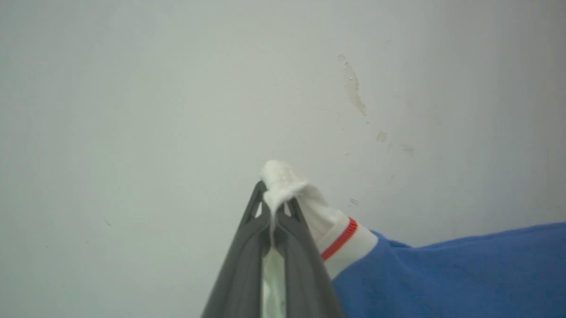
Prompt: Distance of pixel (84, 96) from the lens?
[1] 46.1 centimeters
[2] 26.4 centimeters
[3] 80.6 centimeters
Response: 2

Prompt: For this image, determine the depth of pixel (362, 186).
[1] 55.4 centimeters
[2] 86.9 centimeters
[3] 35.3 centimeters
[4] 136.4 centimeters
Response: 3

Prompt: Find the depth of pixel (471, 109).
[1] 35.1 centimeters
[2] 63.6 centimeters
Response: 1

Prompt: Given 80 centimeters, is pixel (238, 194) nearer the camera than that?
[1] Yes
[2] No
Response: 1

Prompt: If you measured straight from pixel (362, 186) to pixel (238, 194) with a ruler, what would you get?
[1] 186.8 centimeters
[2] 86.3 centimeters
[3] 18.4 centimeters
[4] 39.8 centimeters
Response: 3

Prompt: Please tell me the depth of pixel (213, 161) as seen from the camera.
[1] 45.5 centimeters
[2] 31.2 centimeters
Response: 2

